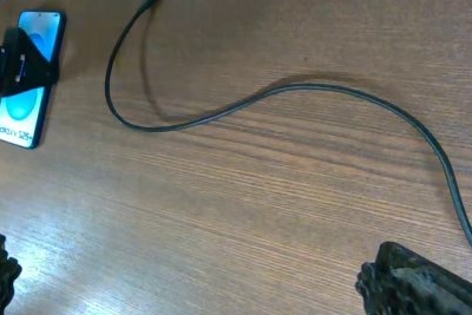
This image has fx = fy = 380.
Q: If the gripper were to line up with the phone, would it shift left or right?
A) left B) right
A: A) left
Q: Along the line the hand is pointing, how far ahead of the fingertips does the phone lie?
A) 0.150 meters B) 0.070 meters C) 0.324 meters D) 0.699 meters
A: C) 0.324 meters
